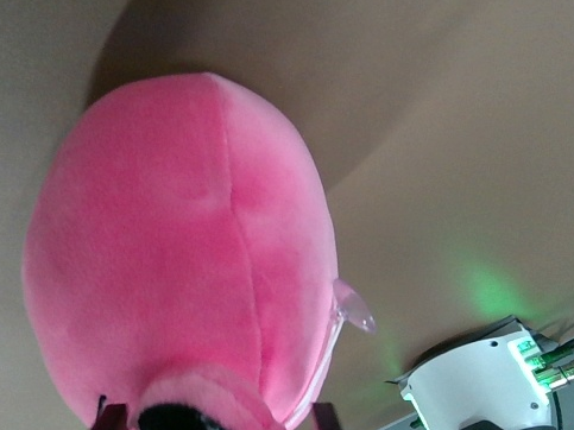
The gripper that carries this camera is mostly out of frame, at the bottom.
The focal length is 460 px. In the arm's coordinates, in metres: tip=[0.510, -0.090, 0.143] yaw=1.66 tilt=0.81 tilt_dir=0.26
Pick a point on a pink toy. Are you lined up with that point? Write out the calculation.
Pink toy: at (180, 263)
Where the gripper would land if lowered straight down: (179, 154)
Gap right in the image ≈ -0.005 m
Gap up in the image ≈ 0.044 m, ignoring height (the point only appears below the landing spot because of the viewpoint)
Image right, in the arm's axes = (cos(yaw), sin(yaw)) = (cos(1.66), sin(1.66)) = (-0.089, 0.996)
Image up, in the arm's axes = (-sin(yaw), cos(yaw)) = (-0.996, -0.089)
Move = gap right × image right + gap up × image up = -0.005 × (-0.089, 0.996) + 0.044 × (-0.996, -0.089) = (-0.043, -0.009) m
Goal = tip + move = (0.510, -0.090) + (-0.043, -0.009) = (0.467, -0.099) m
Length of the move = √((-0.043)² + (-0.009)²) = 0.044 m
Lined up (within 0.02 m)? 0.044 ≥ 0.02, so no
